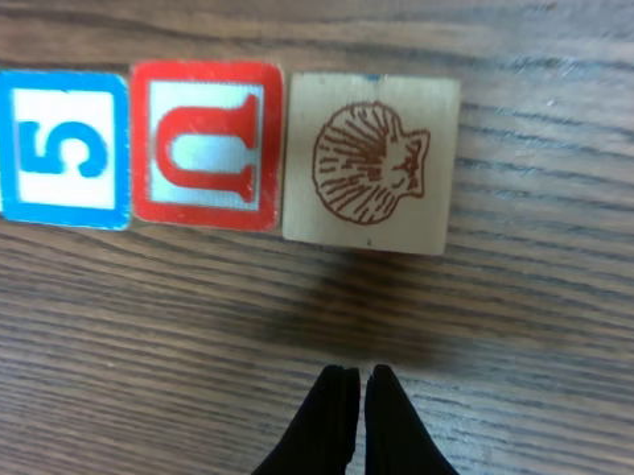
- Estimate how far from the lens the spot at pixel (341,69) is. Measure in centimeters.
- Looks like 10.1 cm.
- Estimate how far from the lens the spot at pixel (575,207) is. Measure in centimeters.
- Looks like 9.3 cm.
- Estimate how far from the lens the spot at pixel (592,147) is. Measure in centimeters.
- Looks like 9.1 cm.
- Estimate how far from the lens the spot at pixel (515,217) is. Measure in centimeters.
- Looks like 9.7 cm.
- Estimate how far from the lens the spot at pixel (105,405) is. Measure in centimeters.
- Looks like 13.2 cm.
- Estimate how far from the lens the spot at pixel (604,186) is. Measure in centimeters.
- Looks like 9.1 cm.
